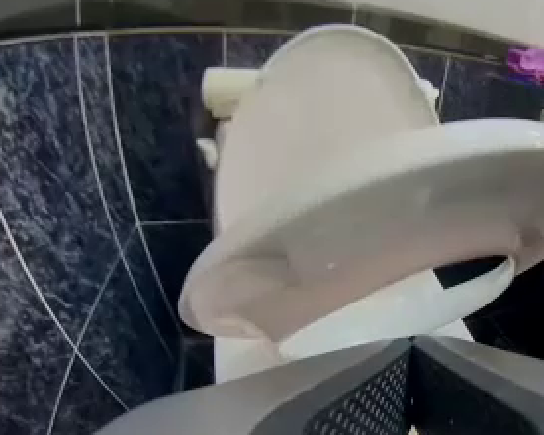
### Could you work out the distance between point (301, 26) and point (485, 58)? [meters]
about 0.420 meters

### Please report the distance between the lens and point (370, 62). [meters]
about 0.369 meters

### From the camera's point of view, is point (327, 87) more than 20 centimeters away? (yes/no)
yes

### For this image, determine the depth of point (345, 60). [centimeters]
about 37.2 centimeters

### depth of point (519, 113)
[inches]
about 17.3 inches

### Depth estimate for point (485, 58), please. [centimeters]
about 49.4 centimeters

